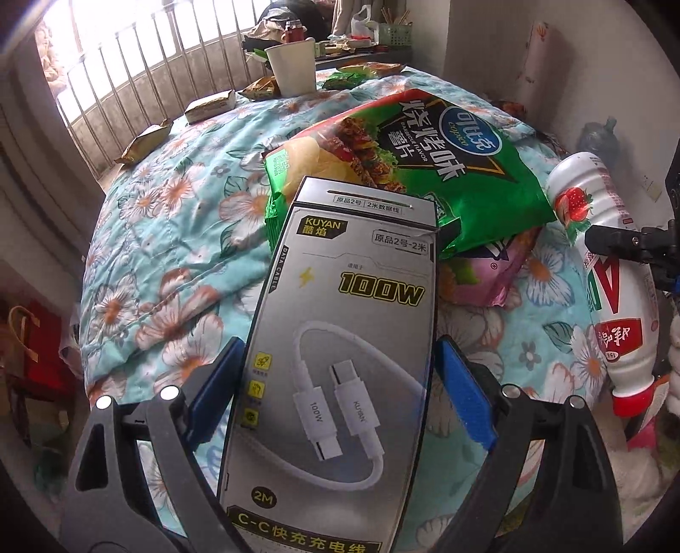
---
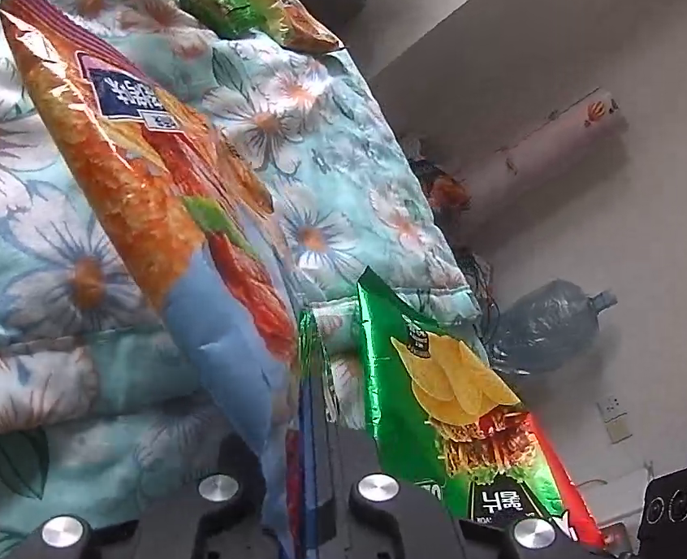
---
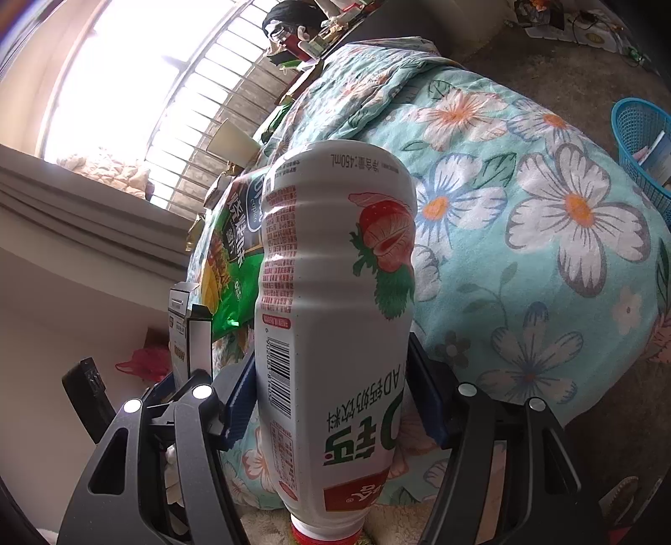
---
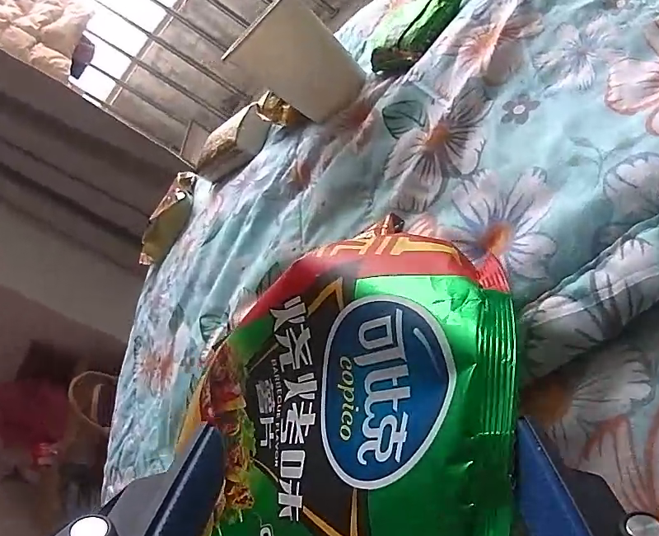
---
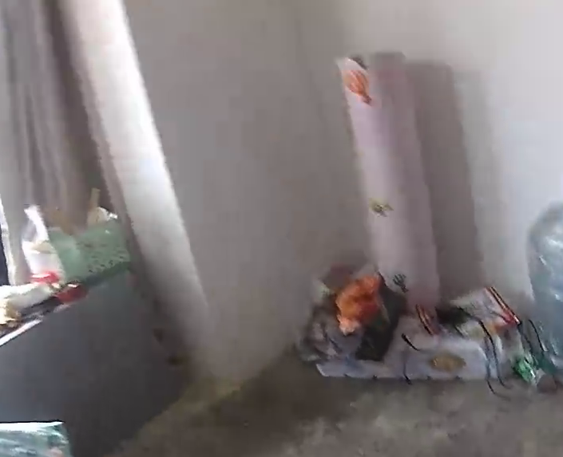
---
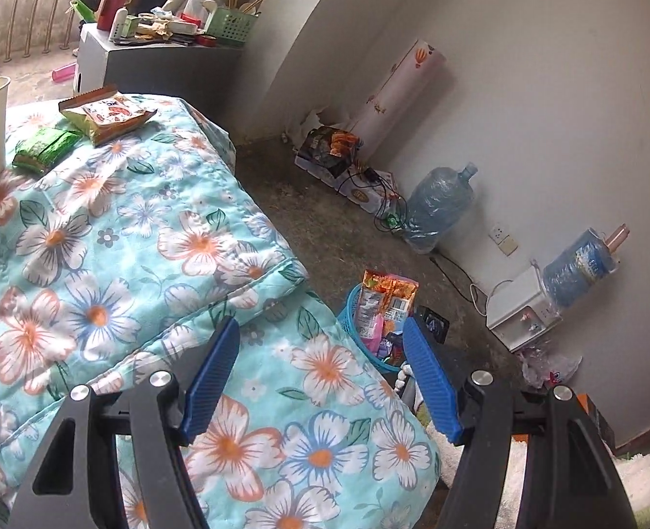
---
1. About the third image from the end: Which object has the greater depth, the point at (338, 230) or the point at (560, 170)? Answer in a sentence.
Of the point at (338, 230) and the point at (560, 170), the one sitting further away is the point at (338, 230).
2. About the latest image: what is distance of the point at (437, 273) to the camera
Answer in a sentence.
The camera is separated from the point at (437, 273) by 1.430 m.
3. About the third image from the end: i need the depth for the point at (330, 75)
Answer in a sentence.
Looking through the camera, the point at (330, 75) is about 0.332 m away.
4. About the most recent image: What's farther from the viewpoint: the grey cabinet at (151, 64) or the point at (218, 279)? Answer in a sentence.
Of the grey cabinet at (151, 64) and the point at (218, 279), the one farther from the camera is the grey cabinet at (151, 64).
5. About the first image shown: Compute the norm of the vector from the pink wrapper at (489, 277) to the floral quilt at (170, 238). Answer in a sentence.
distance from the pink wrapper at (489, 277) to the floral quilt at (170, 238) is roughly 0.235 m
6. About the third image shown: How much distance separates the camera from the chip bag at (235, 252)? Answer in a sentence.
The chip bag at (235, 252) lies at roughly 0.247 m from the camera.
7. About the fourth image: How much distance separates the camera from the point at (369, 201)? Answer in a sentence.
In camera coordinates, the point at (369, 201) has a depth of 0.273 m.
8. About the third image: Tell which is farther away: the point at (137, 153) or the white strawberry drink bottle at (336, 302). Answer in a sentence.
Of the pair the point at (137, 153) and the white strawberry drink bottle at (336, 302), the one farther out is the point at (137, 153).
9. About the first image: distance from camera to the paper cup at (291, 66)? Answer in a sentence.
Relative to the camera, the paper cup at (291, 66) sits at a depth of 0.272 m.
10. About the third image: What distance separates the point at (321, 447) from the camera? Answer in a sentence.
Measured from the camera, the point at (321, 447) is 0.071 m away.
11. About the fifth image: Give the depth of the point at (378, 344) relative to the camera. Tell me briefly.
The point at (378, 344) is at a depth of 1.136 m.
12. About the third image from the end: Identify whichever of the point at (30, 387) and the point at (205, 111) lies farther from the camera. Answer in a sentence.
Between the point at (30, 387) and the point at (205, 111), the more distant from the lens is the point at (205, 111).
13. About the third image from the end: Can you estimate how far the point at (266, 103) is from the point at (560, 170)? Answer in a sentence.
Between the point at (560, 170) and the point at (266, 103), the distance is 0.293 m.
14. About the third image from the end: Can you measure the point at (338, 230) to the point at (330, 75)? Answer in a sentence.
The actual distance between the point at (338, 230) and the point at (330, 75) is close to 0.122 m.
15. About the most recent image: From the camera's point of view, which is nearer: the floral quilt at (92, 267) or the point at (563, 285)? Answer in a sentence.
The nearer to the camera, of the floral quilt at (92, 267) and the point at (563, 285), is the floral quilt at (92, 267).
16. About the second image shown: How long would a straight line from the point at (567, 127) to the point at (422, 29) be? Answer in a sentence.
The straight-line distance between the point at (567, 127) and the point at (422, 29) is 0.540 m.
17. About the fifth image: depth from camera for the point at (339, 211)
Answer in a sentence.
The camera is separated from the point at (339, 211) by 1.657 m.
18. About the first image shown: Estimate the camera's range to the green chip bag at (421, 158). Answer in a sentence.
The green chip bag at (421, 158) has a depth from the camera of 0.172 m.
